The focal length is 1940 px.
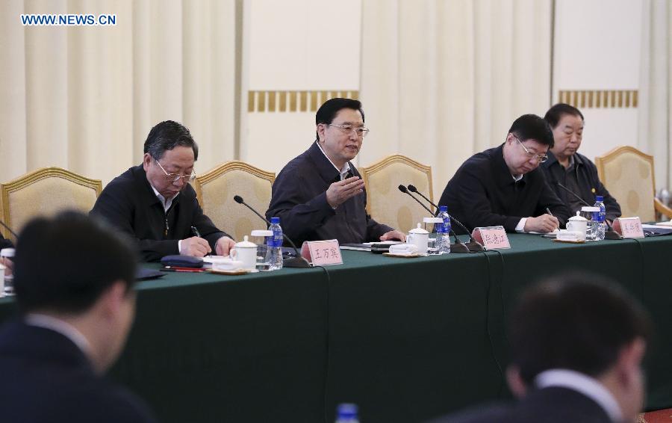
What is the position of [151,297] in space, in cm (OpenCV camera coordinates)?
(-46, 22, 487)

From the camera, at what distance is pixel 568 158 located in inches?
383

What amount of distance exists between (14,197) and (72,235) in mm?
4634

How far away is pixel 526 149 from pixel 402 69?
3791 millimetres

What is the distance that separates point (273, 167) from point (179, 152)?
471cm

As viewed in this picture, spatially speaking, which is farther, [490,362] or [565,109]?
[565,109]

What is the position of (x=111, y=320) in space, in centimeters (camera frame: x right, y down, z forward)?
(-27, 13, 236)

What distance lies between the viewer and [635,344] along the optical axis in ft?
6.79

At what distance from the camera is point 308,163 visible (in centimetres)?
756

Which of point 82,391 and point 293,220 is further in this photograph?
point 293,220

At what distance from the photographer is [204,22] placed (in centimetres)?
1032

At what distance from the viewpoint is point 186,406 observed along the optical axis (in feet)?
16.4

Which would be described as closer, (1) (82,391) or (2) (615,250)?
(1) (82,391)

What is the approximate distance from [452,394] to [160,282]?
1464 millimetres

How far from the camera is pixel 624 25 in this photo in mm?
14281

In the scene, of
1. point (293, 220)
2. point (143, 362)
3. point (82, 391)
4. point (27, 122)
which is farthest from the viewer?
point (27, 122)

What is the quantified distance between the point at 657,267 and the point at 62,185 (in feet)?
7.55

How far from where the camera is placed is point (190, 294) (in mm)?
5016

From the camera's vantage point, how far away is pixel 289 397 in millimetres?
5465

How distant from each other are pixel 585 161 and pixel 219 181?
8.75ft

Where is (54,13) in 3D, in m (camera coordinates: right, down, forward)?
(-1.33, -0.94, 9.21)

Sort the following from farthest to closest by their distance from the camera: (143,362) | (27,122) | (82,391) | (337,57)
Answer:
(337,57), (27,122), (143,362), (82,391)

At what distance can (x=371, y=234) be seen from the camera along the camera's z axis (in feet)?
25.8
